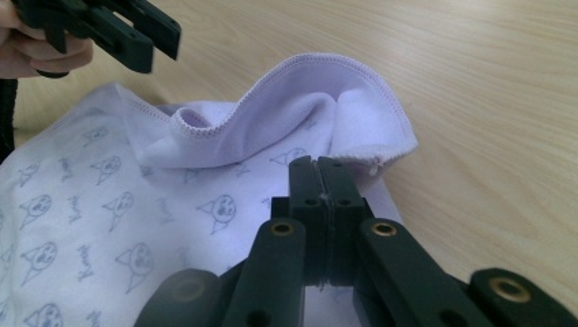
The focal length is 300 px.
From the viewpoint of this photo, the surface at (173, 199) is 19.7 cm away.
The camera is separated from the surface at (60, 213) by 20.9 cm.
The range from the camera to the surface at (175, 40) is 19.6 cm.
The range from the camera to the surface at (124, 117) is 23.8 cm.
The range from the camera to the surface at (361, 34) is 28.4 cm.
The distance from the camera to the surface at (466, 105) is 20.4 cm.
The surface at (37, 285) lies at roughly 17.5 cm from the camera.
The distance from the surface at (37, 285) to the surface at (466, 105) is 29.7 cm.
